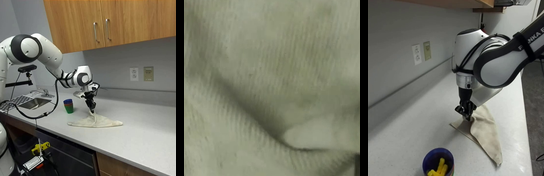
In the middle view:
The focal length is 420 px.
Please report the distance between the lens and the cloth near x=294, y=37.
about 19.5 cm

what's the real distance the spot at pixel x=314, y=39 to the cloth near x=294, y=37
about 0.9 cm

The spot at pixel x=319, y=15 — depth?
about 19.1 cm

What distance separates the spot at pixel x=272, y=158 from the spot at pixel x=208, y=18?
about 7.1 cm

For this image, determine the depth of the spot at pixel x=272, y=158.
about 20.0 cm

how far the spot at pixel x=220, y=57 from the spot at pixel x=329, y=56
about 5.0 cm

